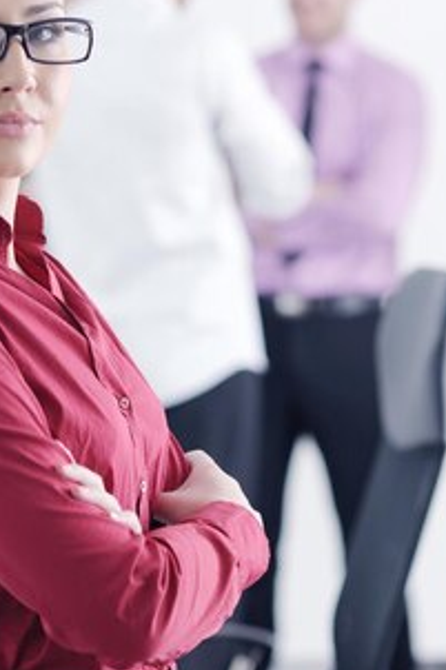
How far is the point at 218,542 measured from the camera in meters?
1.55

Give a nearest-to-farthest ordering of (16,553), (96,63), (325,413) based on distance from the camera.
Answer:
(16,553)
(96,63)
(325,413)

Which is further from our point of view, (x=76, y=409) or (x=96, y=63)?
(x=96, y=63)

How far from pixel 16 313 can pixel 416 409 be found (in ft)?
3.82

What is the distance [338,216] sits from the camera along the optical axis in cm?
457

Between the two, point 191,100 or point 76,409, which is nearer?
point 76,409

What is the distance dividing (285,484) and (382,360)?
1.70 metres

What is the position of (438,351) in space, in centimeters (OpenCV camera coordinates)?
(28, 2, 256)

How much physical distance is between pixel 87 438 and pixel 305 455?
3.62m

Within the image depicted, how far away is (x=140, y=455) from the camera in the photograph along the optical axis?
1605mm

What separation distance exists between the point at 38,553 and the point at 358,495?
117 inches

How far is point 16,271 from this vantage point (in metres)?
1.57

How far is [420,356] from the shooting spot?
258 cm

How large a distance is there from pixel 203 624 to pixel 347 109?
330cm

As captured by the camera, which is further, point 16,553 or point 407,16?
point 407,16

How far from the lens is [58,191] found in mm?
3632

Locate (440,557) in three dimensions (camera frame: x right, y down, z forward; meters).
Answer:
(0.56, 0.58, 5.13)

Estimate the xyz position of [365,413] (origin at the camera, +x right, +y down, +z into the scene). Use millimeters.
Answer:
(309, 171, 4310)

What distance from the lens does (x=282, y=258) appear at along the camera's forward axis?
448 centimetres

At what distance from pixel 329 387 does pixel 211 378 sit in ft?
2.40

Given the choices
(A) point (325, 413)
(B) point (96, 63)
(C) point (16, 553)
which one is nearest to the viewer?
(C) point (16, 553)

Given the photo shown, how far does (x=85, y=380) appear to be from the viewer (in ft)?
4.99

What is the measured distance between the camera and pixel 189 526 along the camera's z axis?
1.54m
